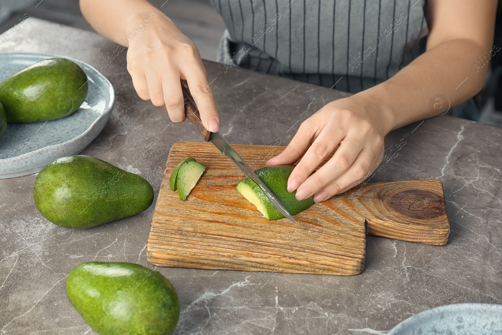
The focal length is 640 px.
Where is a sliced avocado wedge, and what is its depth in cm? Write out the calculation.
Location: (276, 188)
Edge pixels: (241, 180), (311, 205)
Size in the image = sqrt((311 - 241)**2 + (205 - 180)**2) = 74 px
Physical size ~ 7.6 cm
Distance from the camera = focal length * physical size / size in the image = 640 * 7.6 / 74 = 65.7 cm
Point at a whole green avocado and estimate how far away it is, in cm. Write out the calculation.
Location: (88, 191)
Edge pixels: (33, 190), (152, 195)
Size in the image = sqrt((152 - 33)**2 + (195 - 190)**2) = 119 px
Physical size ~ 11.7 cm
Distance from the camera = focal length * physical size / size in the image = 640 * 11.7 / 119 = 62.9 cm
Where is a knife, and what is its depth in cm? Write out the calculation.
Location: (227, 149)
Edge pixels: (181, 81), (295, 222)
Size in the image = sqrt((295 - 181)**2 + (222 - 81)**2) = 181 px
Physical size ~ 19.1 cm
Distance from the camera = focal length * physical size / size in the image = 640 * 19.1 / 181 = 67.5 cm
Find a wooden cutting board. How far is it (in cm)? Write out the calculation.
Location: (282, 240)
Edge pixels: (154, 217), (448, 222)
Size in the image = sqrt((448 - 154)**2 + (222 - 217)**2) = 294 px
Physical size ~ 29.6 cm
Distance from the camera = focal length * physical size / size in the image = 640 * 29.6 / 294 = 64.4 cm
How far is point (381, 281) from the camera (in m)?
0.613
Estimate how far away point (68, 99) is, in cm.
74.5
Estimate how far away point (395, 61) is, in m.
0.927
